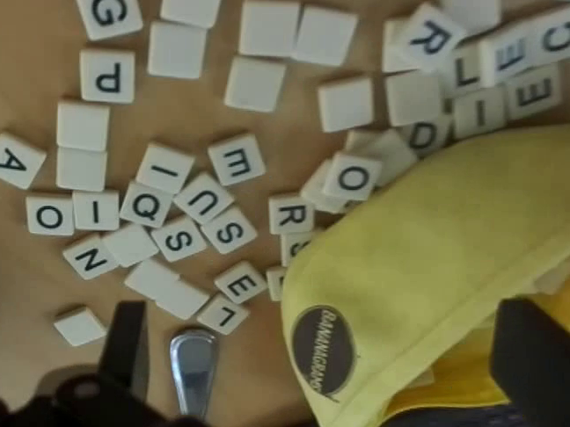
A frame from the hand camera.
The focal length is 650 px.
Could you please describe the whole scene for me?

Many white letter tiles, some face up and some face down, are scattered over a brown surface. A yellow fabric pouch with a dark round Bananagrams label lies on the right, partly on top of some tiles. A shiny metal object and dark gripper parts can be seen near the bottom of the view.

In this picture, how far from the camera is the banana pouch at (419, 247), in centimetres?

The banana pouch at (419, 247) sits 24.9 cm from the camera.

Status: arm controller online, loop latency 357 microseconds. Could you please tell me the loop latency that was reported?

The reported loop latency is 357 microseconds.

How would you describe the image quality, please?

The image is slightly soft and fairly dim, but many of the letters are still readable.

Is the spot at pixel (282, 425) at a shallower depth than the spot at pixel (395, 145)? (Y/N)

N.

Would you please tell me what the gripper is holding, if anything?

Nothing that can be seen.

